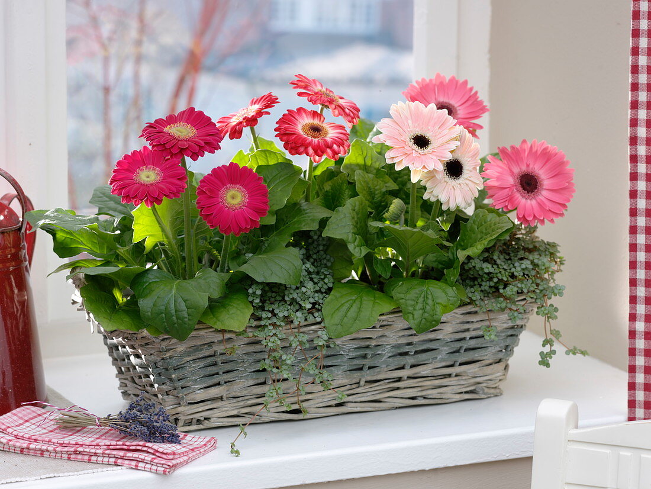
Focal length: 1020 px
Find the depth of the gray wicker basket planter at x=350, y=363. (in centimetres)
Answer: About 103.6 cm from the camera.
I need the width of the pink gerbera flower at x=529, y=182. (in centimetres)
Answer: I'd say 9.4 cm.
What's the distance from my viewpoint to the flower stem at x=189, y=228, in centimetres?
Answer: 99.0 cm from the camera.
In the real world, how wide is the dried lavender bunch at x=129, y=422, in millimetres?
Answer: Probably around 42 mm.
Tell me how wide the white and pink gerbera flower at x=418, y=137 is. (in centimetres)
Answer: Probably around 8.1 cm.
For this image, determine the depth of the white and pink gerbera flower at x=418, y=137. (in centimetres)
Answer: Estimated at 101.0 cm.
